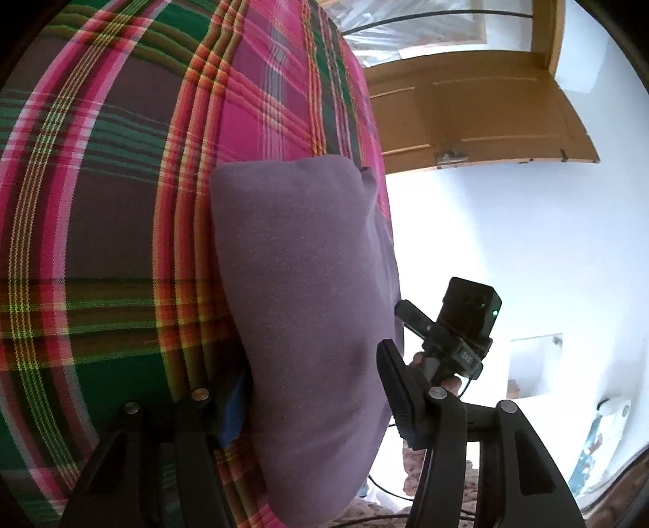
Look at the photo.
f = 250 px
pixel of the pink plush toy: Not in frame
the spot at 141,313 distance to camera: 0.068 metres
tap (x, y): No tap visible
